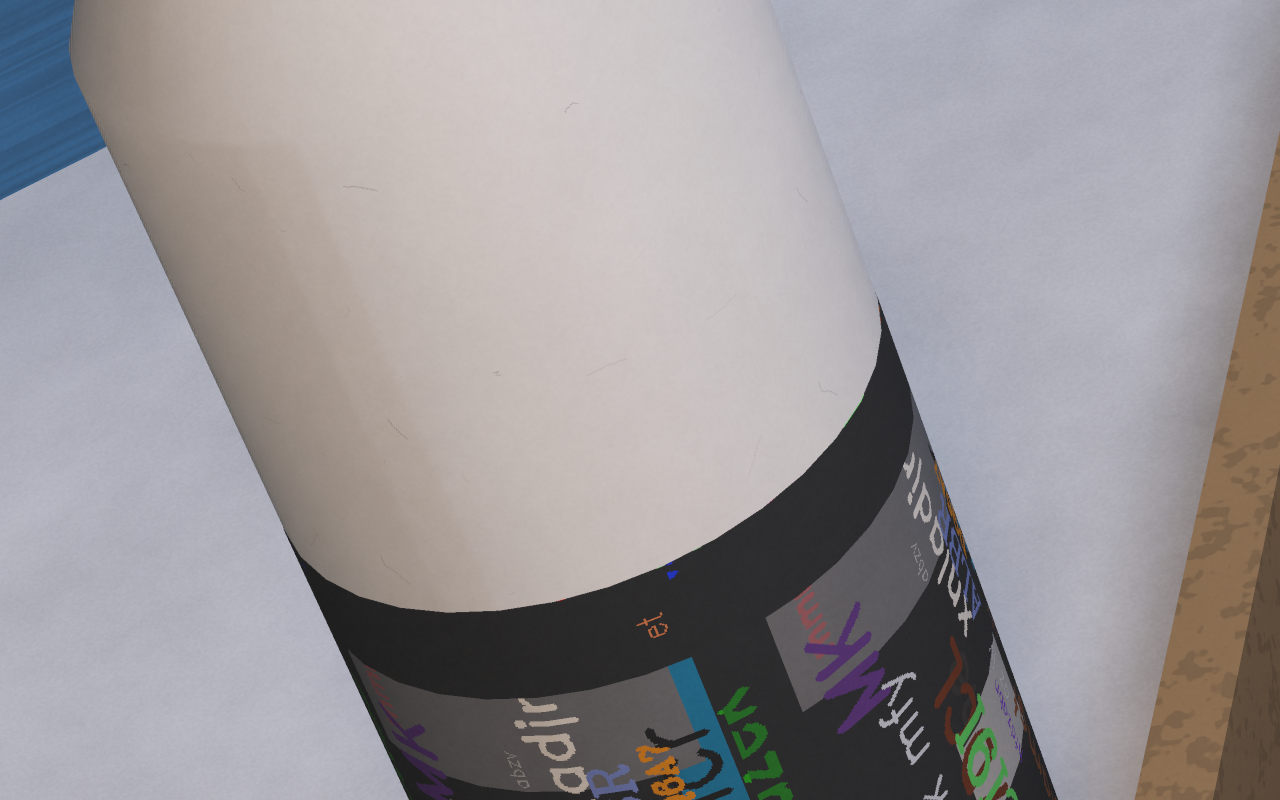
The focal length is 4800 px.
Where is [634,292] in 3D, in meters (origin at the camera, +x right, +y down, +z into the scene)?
(-0.001, -0.014, 0.607)

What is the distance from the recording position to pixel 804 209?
0.629 meters

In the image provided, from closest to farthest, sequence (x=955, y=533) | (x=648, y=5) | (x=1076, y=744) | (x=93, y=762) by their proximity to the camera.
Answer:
1. (x=648, y=5)
2. (x=955, y=533)
3. (x=1076, y=744)
4. (x=93, y=762)

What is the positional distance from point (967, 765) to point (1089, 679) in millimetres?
157

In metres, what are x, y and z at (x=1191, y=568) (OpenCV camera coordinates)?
(0.083, 0.025, 0.721)

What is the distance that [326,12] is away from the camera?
58.4 cm

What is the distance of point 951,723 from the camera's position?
26.32 inches

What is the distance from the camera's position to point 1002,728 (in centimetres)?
68.3

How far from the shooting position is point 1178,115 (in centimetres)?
95.5

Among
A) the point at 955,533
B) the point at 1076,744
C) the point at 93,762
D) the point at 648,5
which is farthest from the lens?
the point at 93,762

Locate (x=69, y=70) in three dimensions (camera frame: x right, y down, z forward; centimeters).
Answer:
(-12.7, -7.3, 106.9)

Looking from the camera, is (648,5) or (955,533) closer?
(648,5)

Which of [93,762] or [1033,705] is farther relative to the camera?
[93,762]

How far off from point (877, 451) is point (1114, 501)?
22.4 cm

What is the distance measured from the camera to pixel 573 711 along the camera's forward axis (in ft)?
2.101

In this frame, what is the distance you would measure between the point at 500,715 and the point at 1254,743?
0.124 meters

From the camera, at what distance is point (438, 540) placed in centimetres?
62.6

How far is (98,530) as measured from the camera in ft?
3.149

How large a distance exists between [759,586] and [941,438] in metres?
0.264

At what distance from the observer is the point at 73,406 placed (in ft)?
3.279

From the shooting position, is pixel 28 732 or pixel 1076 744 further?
pixel 28 732

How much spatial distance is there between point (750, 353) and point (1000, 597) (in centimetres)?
24.0

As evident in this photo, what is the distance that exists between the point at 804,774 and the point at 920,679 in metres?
0.022
